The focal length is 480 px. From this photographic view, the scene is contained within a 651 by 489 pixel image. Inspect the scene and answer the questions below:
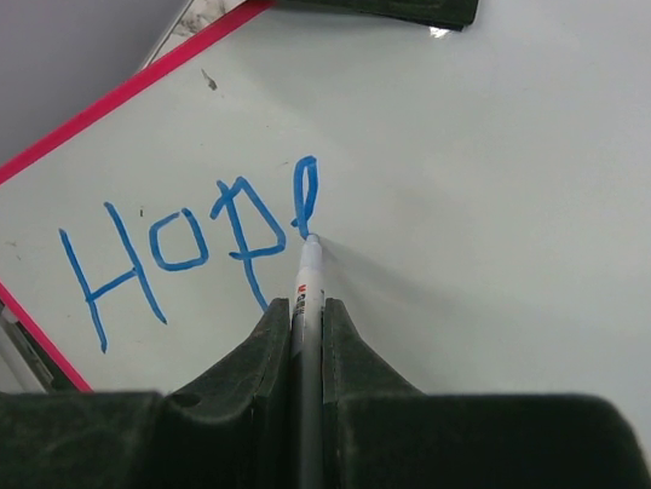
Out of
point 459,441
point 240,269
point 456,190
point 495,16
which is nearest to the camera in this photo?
point 459,441

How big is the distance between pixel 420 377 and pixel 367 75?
0.410 feet

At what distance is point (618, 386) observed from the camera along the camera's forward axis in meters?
0.196

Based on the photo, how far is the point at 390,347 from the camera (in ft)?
0.656

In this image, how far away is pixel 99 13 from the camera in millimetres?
507

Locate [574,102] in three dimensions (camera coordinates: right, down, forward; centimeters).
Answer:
(8.5, -4.9, 16.1)

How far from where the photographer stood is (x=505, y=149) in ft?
0.551

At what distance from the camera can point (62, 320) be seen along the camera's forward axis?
218mm

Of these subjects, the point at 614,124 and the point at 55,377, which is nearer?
the point at 614,124

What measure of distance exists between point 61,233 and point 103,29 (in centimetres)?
41.0

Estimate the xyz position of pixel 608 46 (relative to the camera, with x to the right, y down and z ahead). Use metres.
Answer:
(0.093, -0.065, 0.154)

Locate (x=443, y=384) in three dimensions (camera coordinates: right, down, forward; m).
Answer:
(0.051, 0.061, 0.204)

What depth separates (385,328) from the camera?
19.7 centimetres

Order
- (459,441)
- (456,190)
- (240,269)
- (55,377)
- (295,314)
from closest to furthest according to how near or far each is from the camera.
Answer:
(459,441) → (295,314) → (456,190) → (240,269) → (55,377)

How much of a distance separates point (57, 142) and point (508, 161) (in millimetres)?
172

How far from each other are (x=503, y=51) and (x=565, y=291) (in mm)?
93

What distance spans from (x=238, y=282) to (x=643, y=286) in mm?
160

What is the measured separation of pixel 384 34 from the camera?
0.521ft

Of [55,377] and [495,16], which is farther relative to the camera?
[55,377]

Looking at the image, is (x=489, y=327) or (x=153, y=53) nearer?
(x=489, y=327)

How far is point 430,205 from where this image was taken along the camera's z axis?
0.178 m

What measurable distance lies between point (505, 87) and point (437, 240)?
0.059 metres

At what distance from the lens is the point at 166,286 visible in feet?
0.671
